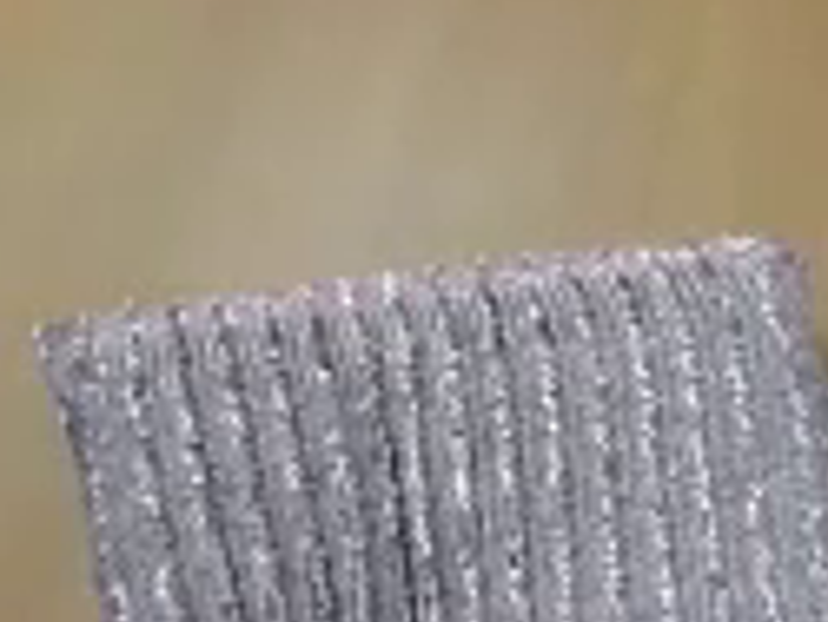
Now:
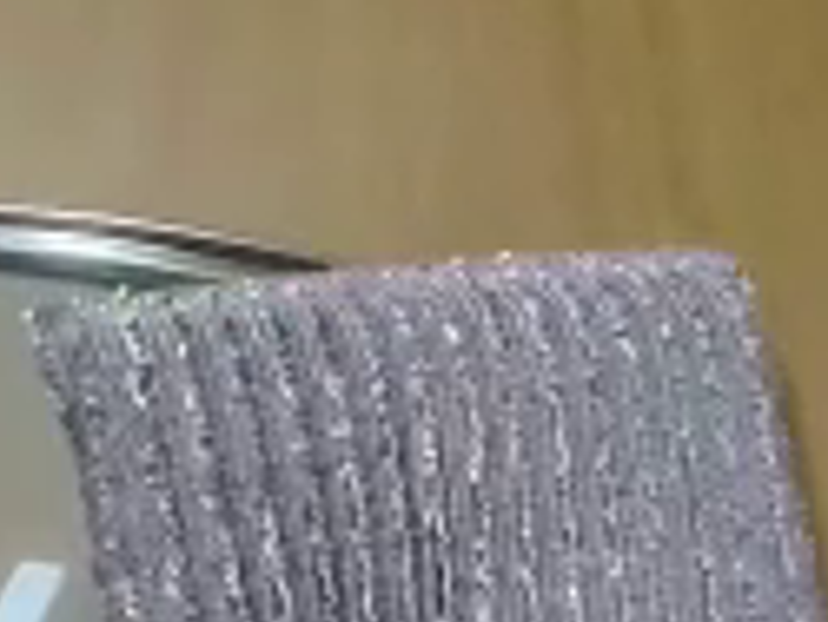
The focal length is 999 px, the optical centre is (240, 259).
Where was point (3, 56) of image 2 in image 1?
out of view
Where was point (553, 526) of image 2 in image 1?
moved
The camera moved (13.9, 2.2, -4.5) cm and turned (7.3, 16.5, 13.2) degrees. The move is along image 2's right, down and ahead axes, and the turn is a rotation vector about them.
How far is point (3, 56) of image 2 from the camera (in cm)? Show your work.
Match in image 1: out of view, so can't triangulate
Estimated depth ~ 20.2 cm
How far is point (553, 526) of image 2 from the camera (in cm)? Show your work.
Match in image 1: it moved, so can't triangulate
Estimated depth ~ 11.2 cm
